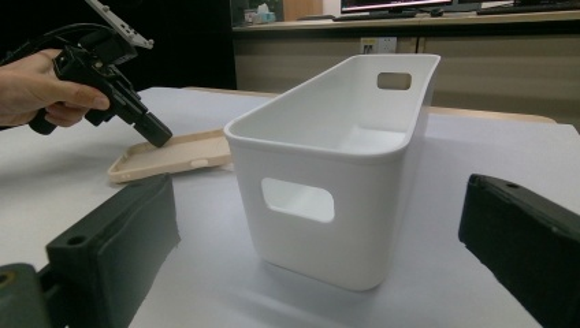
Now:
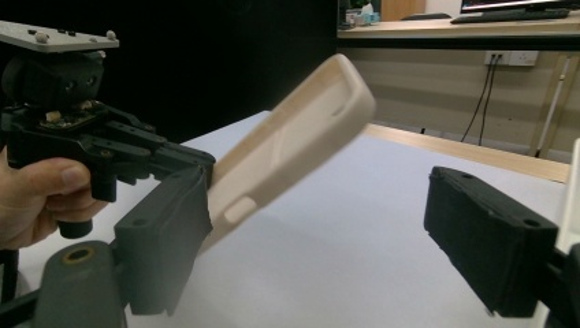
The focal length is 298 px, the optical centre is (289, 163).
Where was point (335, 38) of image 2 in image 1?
[230, 32]
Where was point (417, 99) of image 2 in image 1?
hidden
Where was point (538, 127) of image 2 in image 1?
hidden
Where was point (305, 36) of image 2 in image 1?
[201, 30]
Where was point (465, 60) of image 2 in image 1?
[345, 51]
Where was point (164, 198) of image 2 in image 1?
on the gripper
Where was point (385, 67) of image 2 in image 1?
[281, 60]
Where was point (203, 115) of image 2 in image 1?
hidden
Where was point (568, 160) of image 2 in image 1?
hidden
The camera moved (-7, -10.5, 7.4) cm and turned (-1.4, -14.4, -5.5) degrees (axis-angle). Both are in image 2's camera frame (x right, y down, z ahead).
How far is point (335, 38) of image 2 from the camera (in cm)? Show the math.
Match in image 1: (230, 32)
Lens distortion: small
With the camera's turn undone = (230, 32) rotated by (1.4, 14.4, 5.5) degrees = (318, 23)
Shift in x = 318 - 335 = -17 px
Pixels from centre = 318 - 289 = 29 px
Depth = (focal length * move right - pixels from centre * move ahead) / shift = (298 * (-7) - 29 * 7.4) / (-17) = (-2086 - 214.6) / (-17) = -2300.6 / (-17) = 135.3 cm
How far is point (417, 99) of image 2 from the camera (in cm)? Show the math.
Match in image 1: hidden, so can't triangulate
Depth by eye: about 151.6 cm
